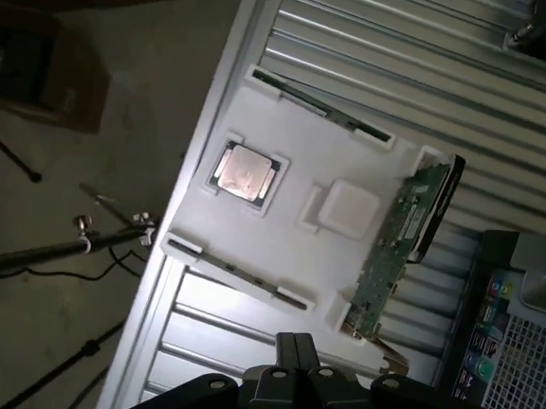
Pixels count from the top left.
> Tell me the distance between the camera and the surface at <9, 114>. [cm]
Approx. 120.5 centimetres
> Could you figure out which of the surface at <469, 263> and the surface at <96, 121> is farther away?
The surface at <96, 121>
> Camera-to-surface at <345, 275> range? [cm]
Approx. 34.6 centimetres
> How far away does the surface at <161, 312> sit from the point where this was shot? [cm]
Approx. 35.1 centimetres
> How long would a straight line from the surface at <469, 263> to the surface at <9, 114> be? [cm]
Approx. 140.1 centimetres
